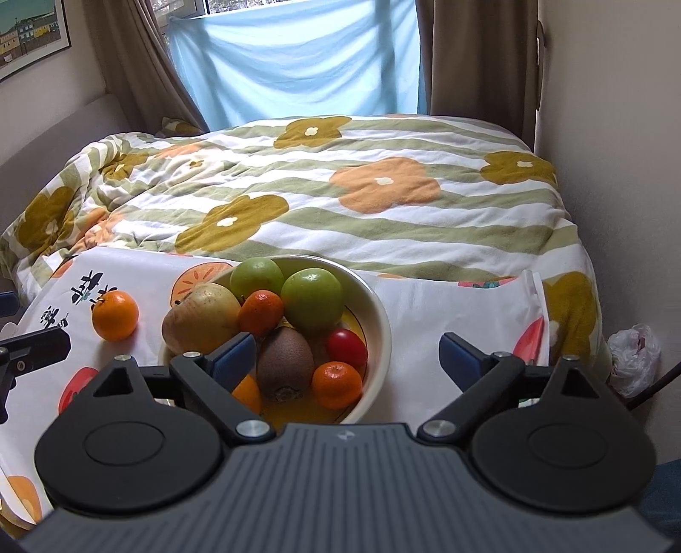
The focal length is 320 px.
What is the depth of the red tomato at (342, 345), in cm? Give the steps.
Real size ~ 3.4 cm
Edge pixels: (326, 339), (367, 355)
Size in pixels = sqrt((367 - 326)**2 + (355 - 339)**2) = 44 px
Depth = focal length * real size / size in pixels = 320 * 3.4 / 44 = 24.7 cm
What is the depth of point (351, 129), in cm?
106.2
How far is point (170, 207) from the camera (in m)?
0.89
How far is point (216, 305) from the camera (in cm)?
22.8
